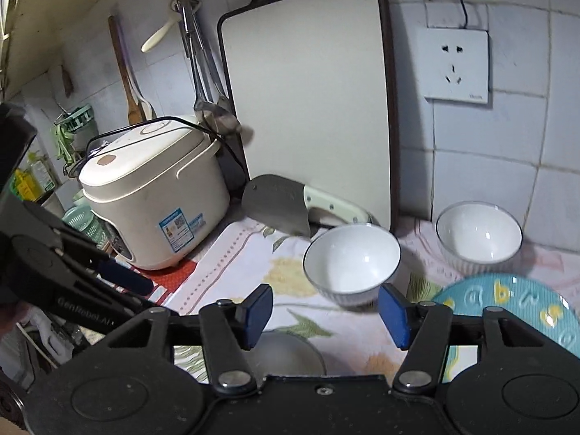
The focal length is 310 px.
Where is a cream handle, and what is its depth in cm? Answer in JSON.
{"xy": [350, 212], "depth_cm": 43.0}
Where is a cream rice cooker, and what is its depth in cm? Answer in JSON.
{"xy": [156, 187], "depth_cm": 40.7}
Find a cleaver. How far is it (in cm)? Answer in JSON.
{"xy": [277, 201], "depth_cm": 50.2}
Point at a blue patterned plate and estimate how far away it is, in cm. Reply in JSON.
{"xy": [530, 300], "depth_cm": 28.3}
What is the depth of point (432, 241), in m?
0.432
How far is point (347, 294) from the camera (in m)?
0.322
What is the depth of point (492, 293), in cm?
30.6
